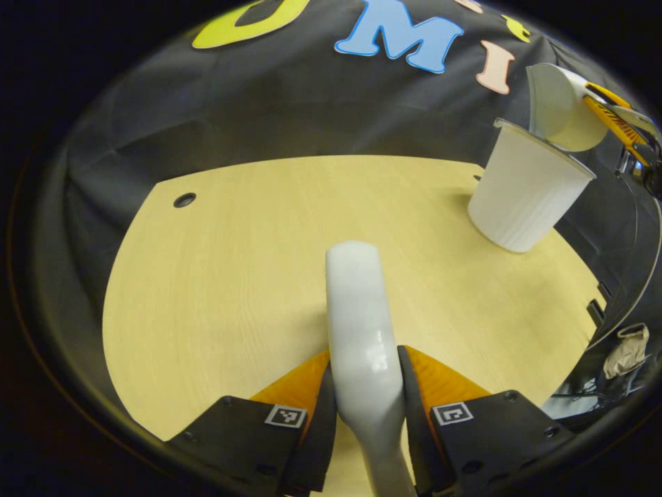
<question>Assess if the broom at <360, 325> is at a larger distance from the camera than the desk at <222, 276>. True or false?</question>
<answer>false</answer>
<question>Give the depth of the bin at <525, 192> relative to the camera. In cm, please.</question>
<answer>28.6</answer>
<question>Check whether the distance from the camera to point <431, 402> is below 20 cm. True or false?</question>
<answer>true</answer>
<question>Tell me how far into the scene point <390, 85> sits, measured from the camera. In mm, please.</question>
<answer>428</answer>
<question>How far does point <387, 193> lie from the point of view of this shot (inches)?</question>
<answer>19.7</answer>
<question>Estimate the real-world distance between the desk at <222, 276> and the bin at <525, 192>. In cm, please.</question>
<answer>56.7</answer>
